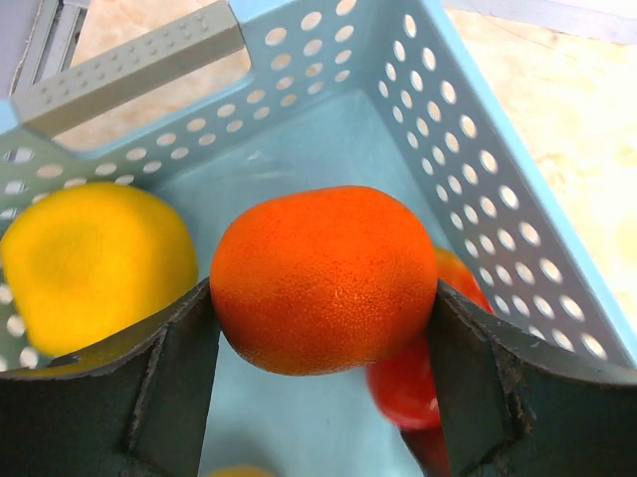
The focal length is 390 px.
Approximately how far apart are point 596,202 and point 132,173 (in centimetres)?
24.0

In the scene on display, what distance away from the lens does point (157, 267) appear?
0.502ft

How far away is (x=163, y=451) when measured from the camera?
0.09 m

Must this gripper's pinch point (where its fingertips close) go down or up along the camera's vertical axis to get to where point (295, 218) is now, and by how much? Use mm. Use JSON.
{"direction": "up", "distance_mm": 25}

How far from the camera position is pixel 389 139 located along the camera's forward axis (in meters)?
0.20

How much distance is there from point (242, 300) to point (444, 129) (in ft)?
0.33

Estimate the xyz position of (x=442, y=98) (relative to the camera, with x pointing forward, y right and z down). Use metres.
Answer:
(0.143, 0.044, -0.052)

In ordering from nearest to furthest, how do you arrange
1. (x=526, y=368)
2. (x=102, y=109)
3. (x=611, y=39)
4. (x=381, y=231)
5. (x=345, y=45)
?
(x=526, y=368) < (x=381, y=231) < (x=102, y=109) < (x=345, y=45) < (x=611, y=39)

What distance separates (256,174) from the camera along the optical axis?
0.20 meters

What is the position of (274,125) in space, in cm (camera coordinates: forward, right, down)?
(20.6, -2.6, -6.0)

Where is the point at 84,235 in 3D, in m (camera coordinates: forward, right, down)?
(0.146, -0.091, -0.002)

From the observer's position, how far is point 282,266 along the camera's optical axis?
0.11 m

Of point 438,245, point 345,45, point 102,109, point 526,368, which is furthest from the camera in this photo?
point 438,245

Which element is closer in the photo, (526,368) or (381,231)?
(526,368)

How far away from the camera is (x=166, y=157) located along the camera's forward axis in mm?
183

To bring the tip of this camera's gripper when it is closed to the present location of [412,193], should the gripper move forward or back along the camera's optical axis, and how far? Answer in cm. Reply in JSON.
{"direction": "forward", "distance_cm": 4.9}

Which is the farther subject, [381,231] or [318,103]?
[318,103]

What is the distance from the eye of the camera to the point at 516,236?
0.14 meters

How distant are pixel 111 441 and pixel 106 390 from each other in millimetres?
10

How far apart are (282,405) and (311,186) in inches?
4.41

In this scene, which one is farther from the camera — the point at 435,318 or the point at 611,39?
the point at 611,39

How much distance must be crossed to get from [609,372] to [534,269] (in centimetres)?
8.1

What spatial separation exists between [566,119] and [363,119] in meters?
0.12

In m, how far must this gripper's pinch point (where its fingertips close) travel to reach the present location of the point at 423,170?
0.08

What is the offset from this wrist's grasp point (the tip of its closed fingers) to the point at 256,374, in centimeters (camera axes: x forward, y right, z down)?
(4.4, -3.5, 4.8)

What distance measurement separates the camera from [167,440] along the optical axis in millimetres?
93

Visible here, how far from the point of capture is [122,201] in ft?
0.51
